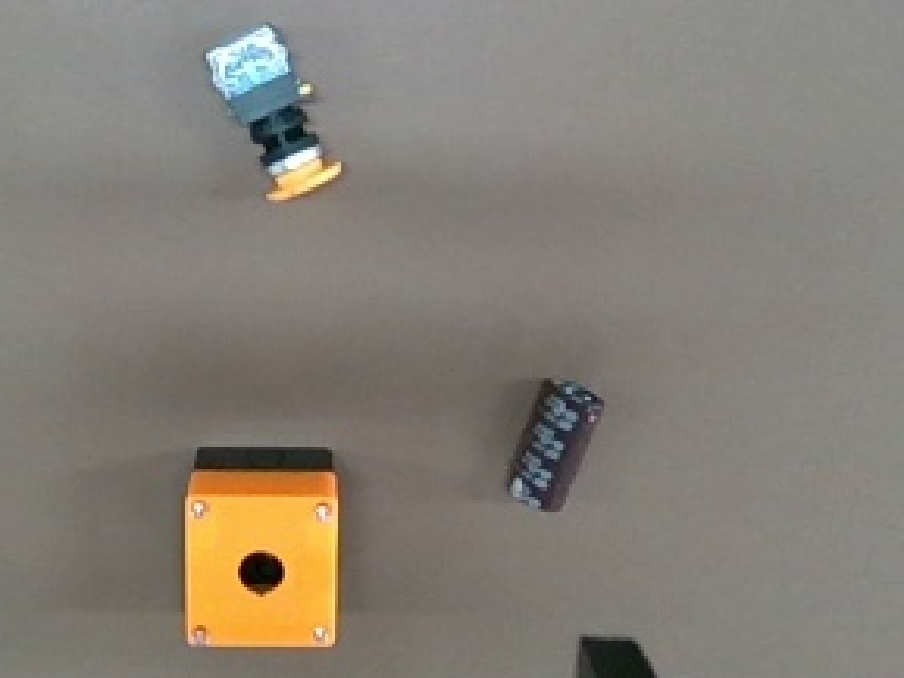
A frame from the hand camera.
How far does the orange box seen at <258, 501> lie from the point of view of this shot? 22.5 in
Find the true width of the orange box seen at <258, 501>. 2.8 in
